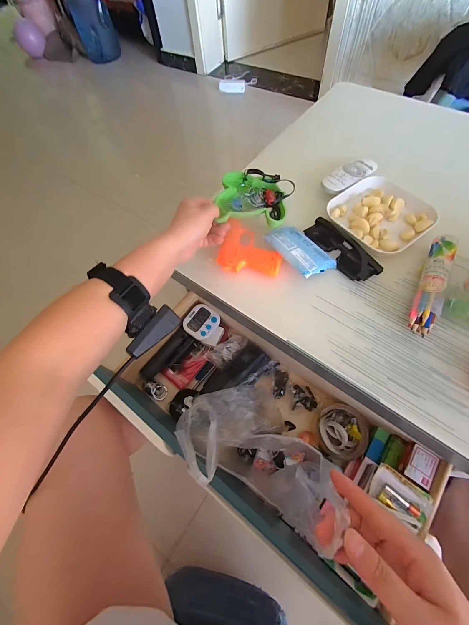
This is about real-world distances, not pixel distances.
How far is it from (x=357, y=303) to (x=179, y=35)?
6.879ft

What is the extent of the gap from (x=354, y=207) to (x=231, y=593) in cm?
75.7

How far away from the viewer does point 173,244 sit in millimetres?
314

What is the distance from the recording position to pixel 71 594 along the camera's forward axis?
12.13 inches

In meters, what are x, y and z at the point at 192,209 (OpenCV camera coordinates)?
(-0.056, -0.138, 0.354)

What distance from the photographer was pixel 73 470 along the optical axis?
1.134ft

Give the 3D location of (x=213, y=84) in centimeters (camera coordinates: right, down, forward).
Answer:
(-13.9, -150.3, 174.6)

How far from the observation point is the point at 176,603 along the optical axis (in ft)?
1.509

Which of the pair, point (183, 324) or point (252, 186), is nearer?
point (252, 186)

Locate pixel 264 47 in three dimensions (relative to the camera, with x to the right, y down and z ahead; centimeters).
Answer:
(21.6, -189.2, 189.0)

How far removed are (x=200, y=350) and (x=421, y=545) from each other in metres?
0.447

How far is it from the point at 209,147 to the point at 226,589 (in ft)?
8.702

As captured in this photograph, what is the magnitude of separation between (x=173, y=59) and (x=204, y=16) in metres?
0.376

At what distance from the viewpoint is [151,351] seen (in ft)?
1.843

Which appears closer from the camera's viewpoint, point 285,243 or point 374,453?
point 285,243

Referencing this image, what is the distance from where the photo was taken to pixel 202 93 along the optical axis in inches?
72.68

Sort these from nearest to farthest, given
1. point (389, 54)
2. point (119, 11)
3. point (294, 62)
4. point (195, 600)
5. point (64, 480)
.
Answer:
1. point (64, 480)
2. point (195, 600)
3. point (389, 54)
4. point (119, 11)
5. point (294, 62)

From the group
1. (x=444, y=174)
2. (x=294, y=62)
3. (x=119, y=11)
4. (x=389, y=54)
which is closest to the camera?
(x=444, y=174)

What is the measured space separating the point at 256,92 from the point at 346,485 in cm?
229.1

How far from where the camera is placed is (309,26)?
5.924ft

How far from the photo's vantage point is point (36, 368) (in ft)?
0.676

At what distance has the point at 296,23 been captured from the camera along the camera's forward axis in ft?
5.898

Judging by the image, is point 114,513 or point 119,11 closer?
point 114,513
